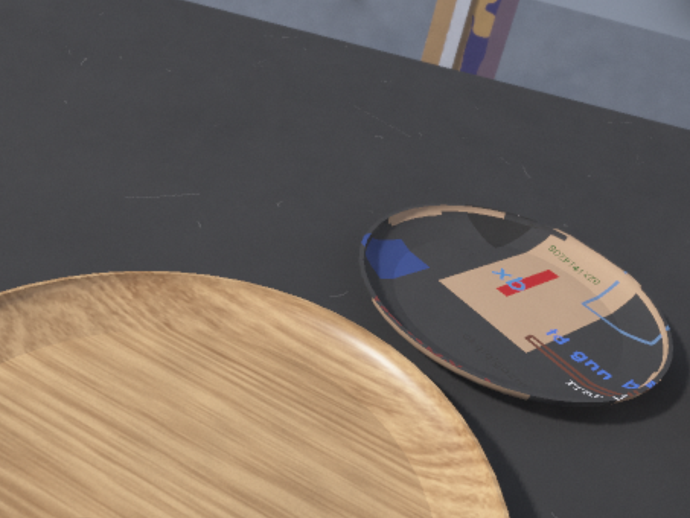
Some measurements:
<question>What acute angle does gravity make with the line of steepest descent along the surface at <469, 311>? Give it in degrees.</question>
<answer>approx. 90°</answer>
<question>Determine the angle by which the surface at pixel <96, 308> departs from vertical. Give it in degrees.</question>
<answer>approx. 59°</answer>
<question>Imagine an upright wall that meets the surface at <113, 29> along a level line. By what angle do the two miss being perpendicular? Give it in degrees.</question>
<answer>approx. 0°</answer>
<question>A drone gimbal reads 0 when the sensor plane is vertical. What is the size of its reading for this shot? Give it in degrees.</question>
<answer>approx. 32°</answer>
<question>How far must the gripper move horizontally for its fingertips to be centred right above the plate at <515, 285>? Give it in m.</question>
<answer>approx. 0.213 meters</answer>
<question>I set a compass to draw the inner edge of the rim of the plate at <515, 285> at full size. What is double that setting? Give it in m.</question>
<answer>approx. 0.137 meters</answer>
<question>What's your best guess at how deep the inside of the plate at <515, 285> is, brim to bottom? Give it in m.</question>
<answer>approx. 0.010 meters</answer>
